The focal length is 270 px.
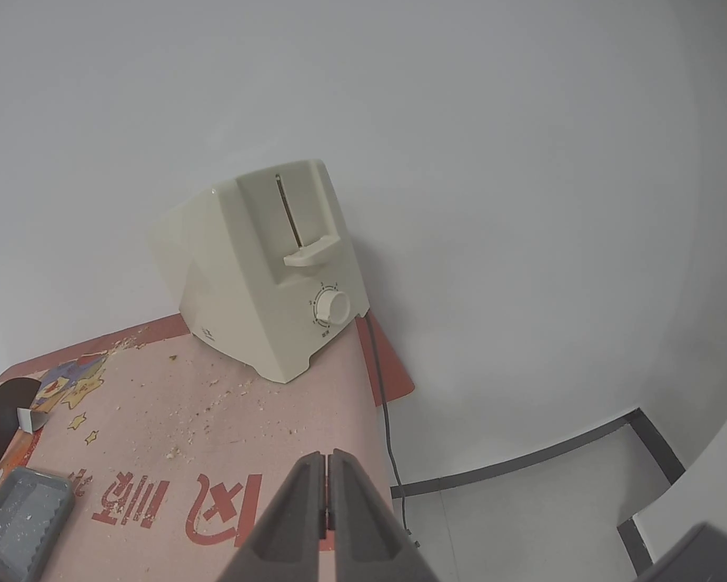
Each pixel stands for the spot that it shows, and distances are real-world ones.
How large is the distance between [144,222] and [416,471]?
33.93 inches

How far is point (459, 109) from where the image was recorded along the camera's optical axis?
32.5cm

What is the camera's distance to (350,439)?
0.15 meters

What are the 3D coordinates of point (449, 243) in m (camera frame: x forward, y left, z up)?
(0.409, -0.131, 0.072)

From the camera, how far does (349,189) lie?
1.208 feet

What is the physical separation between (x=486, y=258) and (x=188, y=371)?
440 mm

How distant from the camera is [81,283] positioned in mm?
378

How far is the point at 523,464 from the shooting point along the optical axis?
0.72 metres

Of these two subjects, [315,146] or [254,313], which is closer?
[254,313]

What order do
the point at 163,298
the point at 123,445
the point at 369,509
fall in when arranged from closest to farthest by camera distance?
the point at 369,509, the point at 123,445, the point at 163,298

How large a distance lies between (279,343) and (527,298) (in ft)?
1.44

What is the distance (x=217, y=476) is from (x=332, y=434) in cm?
8.2

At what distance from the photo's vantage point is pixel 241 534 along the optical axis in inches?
4.02

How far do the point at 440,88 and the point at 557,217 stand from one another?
0.861 ft

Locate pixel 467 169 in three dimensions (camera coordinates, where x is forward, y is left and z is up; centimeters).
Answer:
(35.9, -14.6, 16.9)

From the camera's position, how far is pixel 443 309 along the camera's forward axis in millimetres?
456

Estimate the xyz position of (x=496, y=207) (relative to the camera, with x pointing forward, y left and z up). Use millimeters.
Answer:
(383, -197, 125)

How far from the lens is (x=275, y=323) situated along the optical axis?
19.4 centimetres

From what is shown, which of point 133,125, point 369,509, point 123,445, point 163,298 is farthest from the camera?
point 163,298

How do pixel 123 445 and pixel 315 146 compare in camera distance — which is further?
pixel 315 146

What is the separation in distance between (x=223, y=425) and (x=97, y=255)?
457mm

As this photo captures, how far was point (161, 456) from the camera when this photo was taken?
0.496 ft

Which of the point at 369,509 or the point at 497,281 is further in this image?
the point at 497,281
